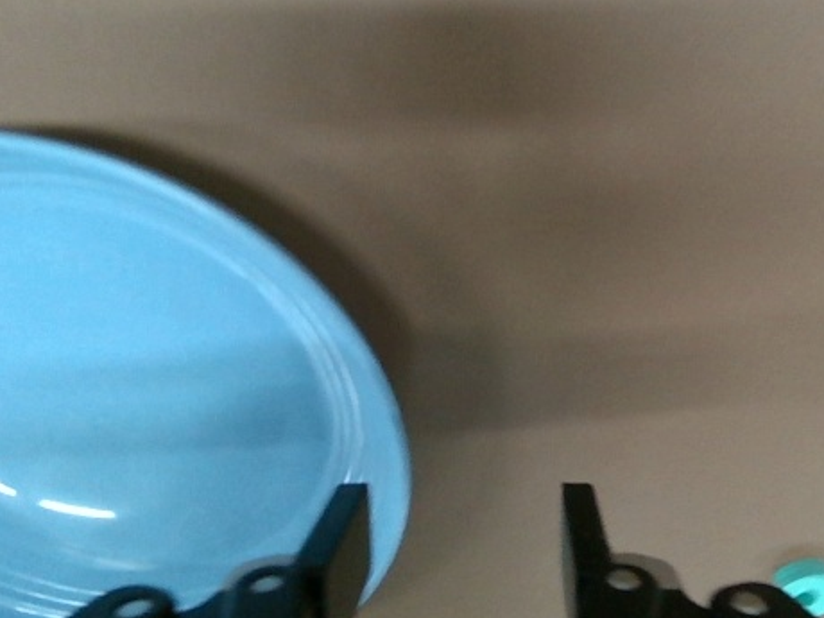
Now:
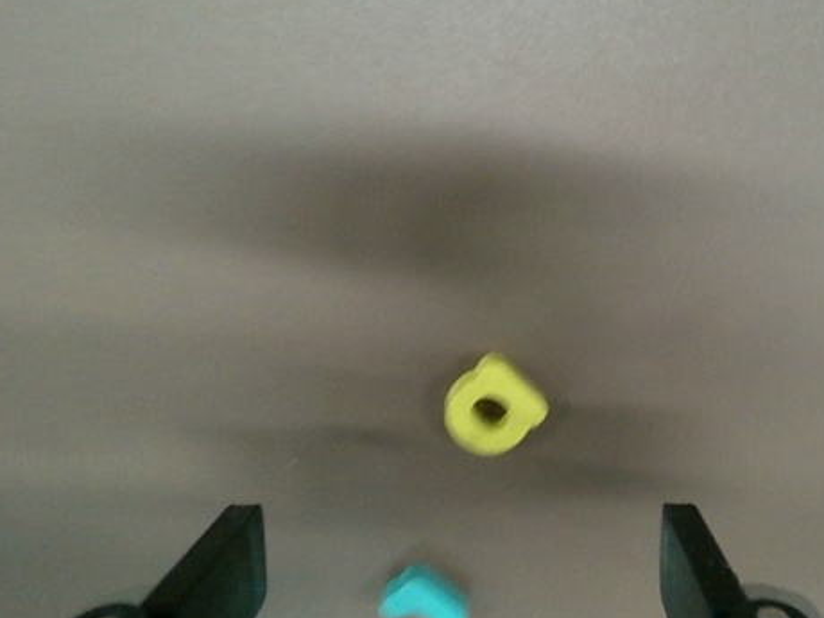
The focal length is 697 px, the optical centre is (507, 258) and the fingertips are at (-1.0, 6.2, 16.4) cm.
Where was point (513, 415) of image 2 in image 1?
out of view
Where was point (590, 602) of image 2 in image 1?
out of view
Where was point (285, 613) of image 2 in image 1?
[783, 428]
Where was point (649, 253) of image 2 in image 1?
out of view
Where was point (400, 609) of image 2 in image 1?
out of view
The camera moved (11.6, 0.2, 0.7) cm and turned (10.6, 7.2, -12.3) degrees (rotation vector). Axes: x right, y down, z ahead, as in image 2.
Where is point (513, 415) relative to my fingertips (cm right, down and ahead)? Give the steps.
Same point in image 1: out of view, so can't triangulate
Estimated depth ≈ 20.1 cm
Right of the camera = (x − centre x) × depth / focal length = (513 − 507) × 20.1 / 697 = 0.2 cm
Down from the camera = (y − centre y) × depth / focal length = (415 − 258) × 20.1 / 697 = 4.5 cm
From the fingertips = (right, down, depth) − fingertips = (0.2, 4.5, 20.1) − (-1.0, 6.2, 16.4) = (1.2, -1.7, 3.7) cm
Would the fingertips close on that exact spot? no
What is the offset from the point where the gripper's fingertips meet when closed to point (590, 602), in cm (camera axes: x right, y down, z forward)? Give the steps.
Same point in image 1: out of view, so can't triangulate
Estimated depth ≈ 22.8 cm
Right of the camera = (x − centre x) × depth / focal length = (590 − 507) × 22.8 / 697 = 2.7 cm
Down from the camera = (y − centre y) × depth / focal length = (602 − 258) × 22.8 / 697 = 11.3 cm
From the fingertips = (right, down, depth) − fingertips = (2.7, 11.3, 22.8) − (-1.0, 6.2, 16.4) = (3.7, 5.1, 6.4) cm
Would the fingertips close on that exact spot? no
